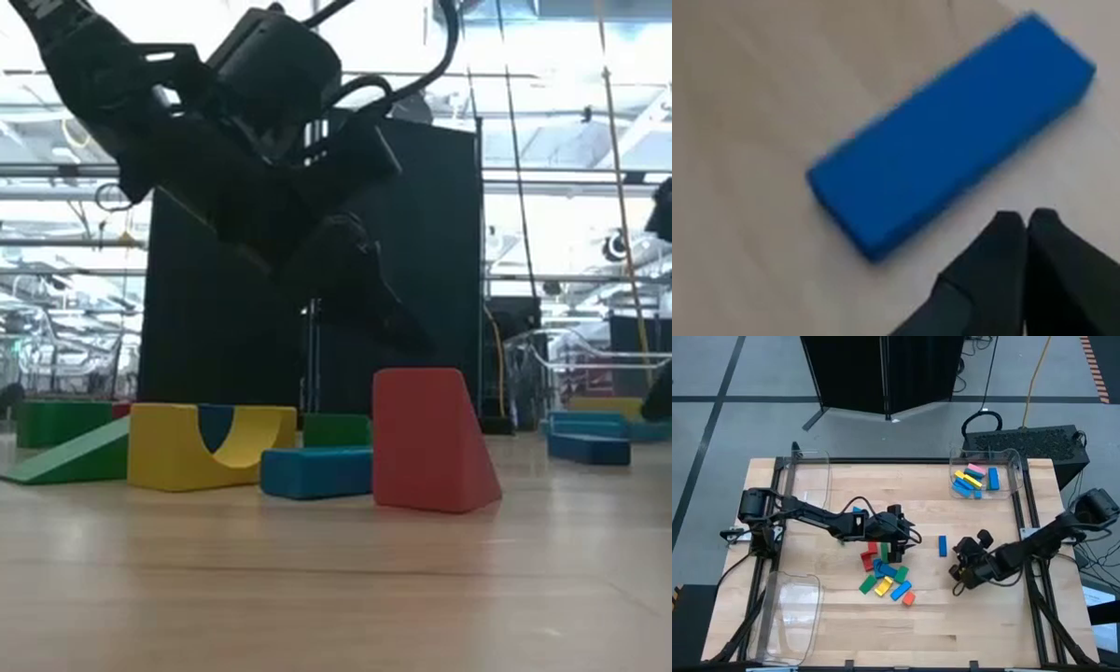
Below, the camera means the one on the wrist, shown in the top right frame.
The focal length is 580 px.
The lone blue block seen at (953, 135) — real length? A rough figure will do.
72 millimeters
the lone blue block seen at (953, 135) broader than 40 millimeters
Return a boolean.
false
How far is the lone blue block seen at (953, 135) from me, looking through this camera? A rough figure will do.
135 millimeters
